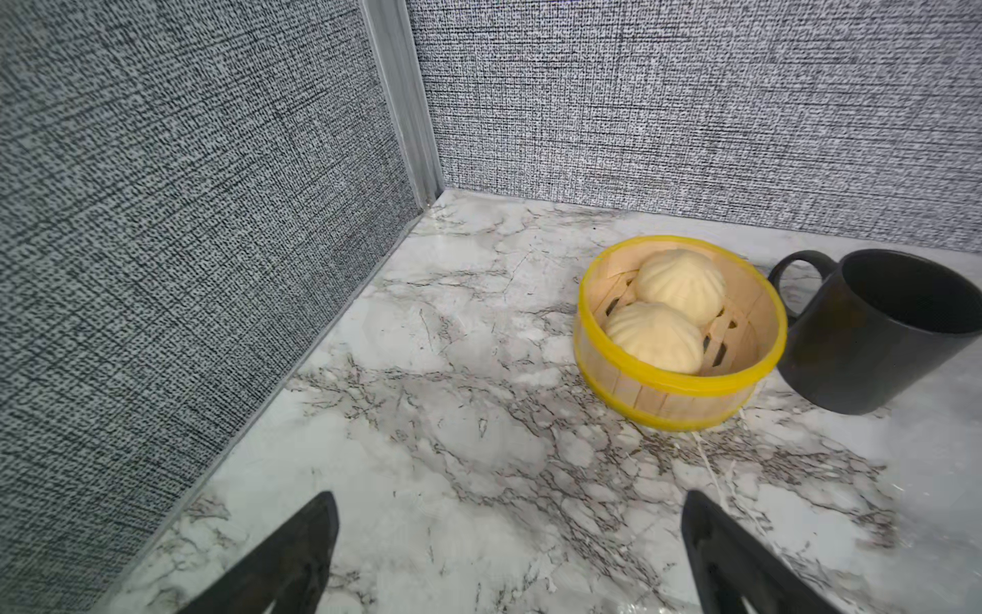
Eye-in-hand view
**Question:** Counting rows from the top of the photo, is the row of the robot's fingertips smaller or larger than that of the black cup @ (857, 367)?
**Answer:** Larger.

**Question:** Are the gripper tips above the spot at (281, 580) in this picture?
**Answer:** Yes.

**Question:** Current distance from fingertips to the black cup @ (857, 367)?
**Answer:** 29.6 cm.

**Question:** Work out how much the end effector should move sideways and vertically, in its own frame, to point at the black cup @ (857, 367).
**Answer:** 25.5 cm right; 5.5 cm down.

